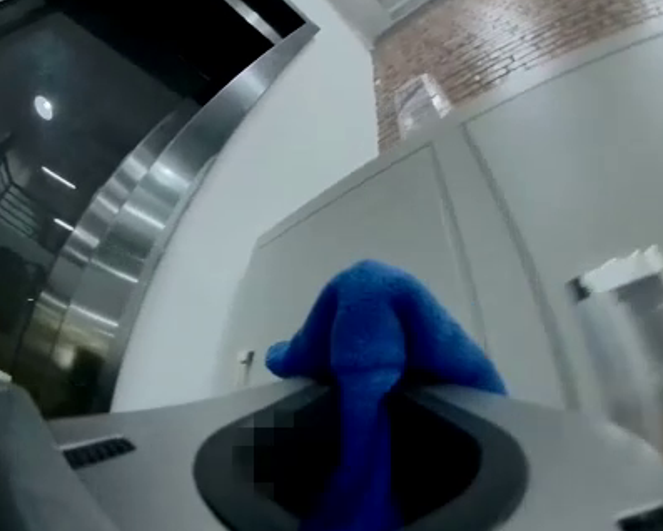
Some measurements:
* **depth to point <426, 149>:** 188mm.
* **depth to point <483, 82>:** 746mm.
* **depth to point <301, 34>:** 867mm.
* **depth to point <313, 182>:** 607mm.
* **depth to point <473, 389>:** 80mm.
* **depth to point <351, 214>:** 227mm.
